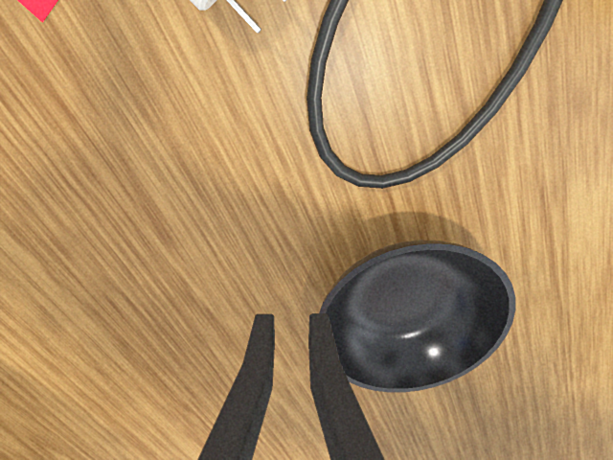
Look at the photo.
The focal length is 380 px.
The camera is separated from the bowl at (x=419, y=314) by 21 cm.
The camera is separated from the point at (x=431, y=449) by 28 cm.
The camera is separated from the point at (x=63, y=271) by 19 cm.
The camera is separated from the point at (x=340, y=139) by 16 cm.
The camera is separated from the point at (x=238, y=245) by 18 cm.
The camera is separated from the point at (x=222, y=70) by 14 cm.
